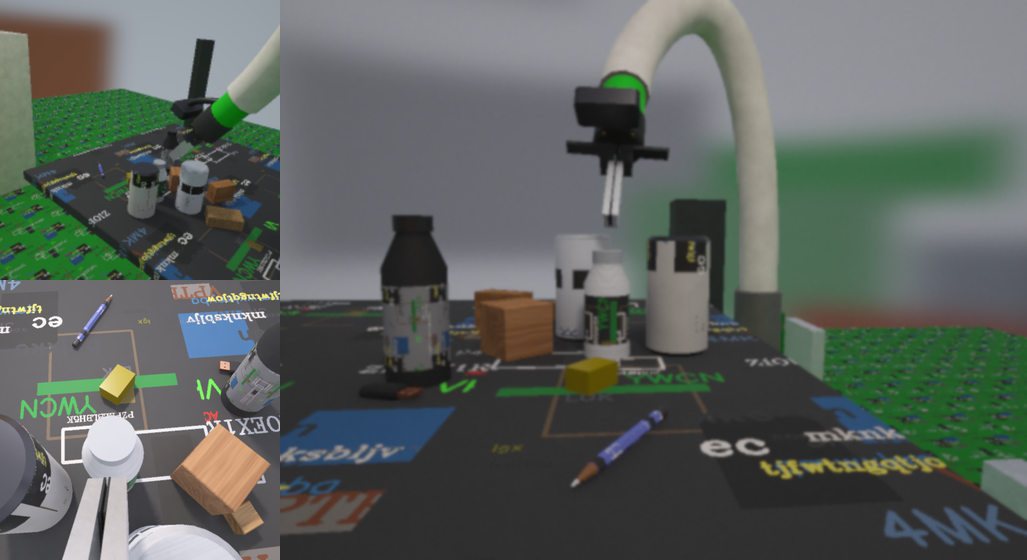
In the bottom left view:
Q: left/right distance from the fingertips to the cube located at <220, 472>
[centimeters] Answer in JSON. Positive means right.
A: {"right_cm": 8.5}
Q: left/right distance from the fingertips to the plug
[centimeters] Answer in JSON. Count right as positive.
A: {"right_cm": 13.4}
Q: left/right distance from the fingertips to the pencil
[centimeters] Answer in JSON. Count right as positive.
A: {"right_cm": -4.0}
